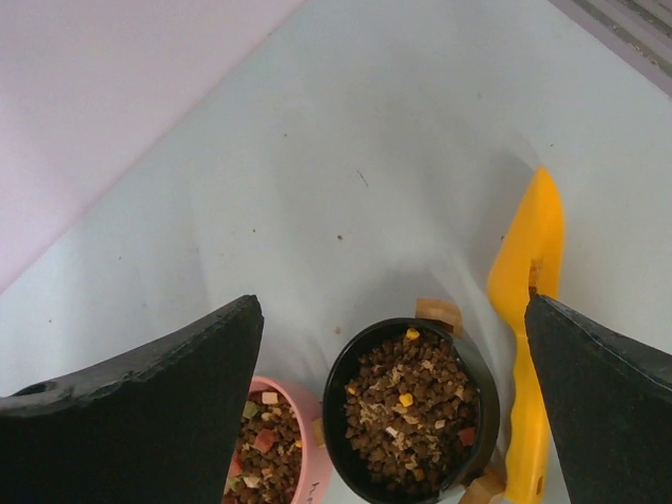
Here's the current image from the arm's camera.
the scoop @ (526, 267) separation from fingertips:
18.2 centimeters
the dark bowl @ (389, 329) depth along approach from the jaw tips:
9.1 centimeters
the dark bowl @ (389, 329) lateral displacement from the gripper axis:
left: 0.4 centimeters
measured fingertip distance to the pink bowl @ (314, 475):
25.5 centimeters
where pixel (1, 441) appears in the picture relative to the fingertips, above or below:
below
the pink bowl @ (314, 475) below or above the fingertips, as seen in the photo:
below
